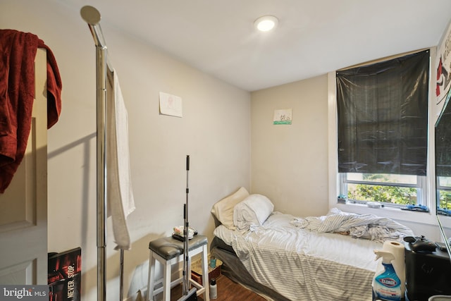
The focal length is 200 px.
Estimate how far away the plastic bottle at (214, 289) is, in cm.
186.9
